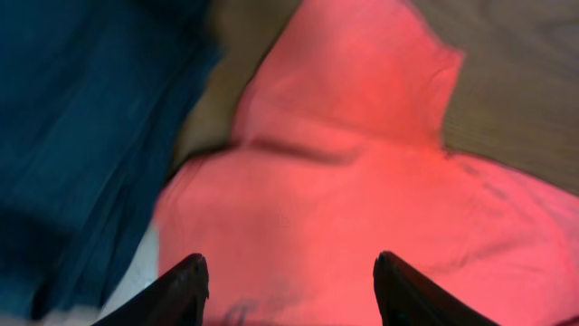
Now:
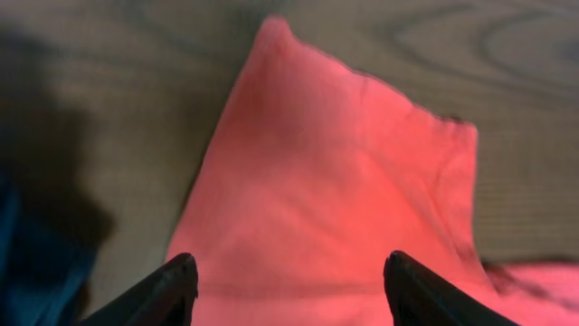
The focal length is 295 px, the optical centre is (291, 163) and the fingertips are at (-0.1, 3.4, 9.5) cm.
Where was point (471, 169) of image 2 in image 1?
[452, 84]
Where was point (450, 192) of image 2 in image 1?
[435, 93]
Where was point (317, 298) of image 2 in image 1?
[336, 129]
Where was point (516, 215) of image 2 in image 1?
[473, 123]
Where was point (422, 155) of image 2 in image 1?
[422, 65]
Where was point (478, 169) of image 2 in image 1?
[456, 85]
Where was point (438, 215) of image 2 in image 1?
[422, 106]
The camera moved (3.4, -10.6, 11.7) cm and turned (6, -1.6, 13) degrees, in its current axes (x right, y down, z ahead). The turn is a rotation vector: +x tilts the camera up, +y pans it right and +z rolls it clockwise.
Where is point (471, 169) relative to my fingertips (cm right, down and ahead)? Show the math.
Match in image 1: (452, 84)
Lens distortion: small
Without the rotation = (452, 84) rotated by (-6, 1.6, -13) degrees = (440, 81)
Shift in y = 81 - 169 = -88 px
Pixels from centre = 81 - 163 = -82 px
Depth = (focal length * move down - pixels from centre * move ahead) / shift = (295 * (-10.6) - (-82) * 11.7) / (-88) = (-3127 - (-959.4)) / (-88) = -2167.6 / (-88) = 24.6 cm
Right of the camera ≈ 15.2 cm
Down from the camera ≈ 0.5 cm
From the fingertips = (right, down, depth) - fingertips = (15.2, 0.5, 24.6) - (-0.1, 3.4, 9.5) = (15.3, -2.9, 15.1) cm
Between the fingers? no
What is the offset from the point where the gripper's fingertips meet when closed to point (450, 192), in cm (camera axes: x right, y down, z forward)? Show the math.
Match in image 1: (435, 93)
Lens distortion: small
Without the rotation = (435, 93) rotated by (-6, 1.6, -13) degrees = (426, 93)
Shift in y = 93 - 192 = -99 px
Pixels from centre = 93 - 163 = -70 px
Depth = (focal length * move down - pixels from centre * move ahead) / shift = (295 * (-10.6) - (-70) * 11.7) / (-99) = (-3127 - (-819)) / (-99) = -2308 / (-99) = 23.3 cm
Right of the camera = (x - centre x) * depth / focal length = (450 - 291) * 23.3 / 295 = 12.6 cm
Down from the camera = (y - centre y) * depth / focal length = (192 - 163) * 23.3 / 295 = 2.3 cm
From the fingertips = (right, down, depth) - fingertips = (12.6, 2.3, 23.3) - (-0.1, 3.4, 9.5) = (12.7, -1.1, 13.8) cm
Between the fingers? no
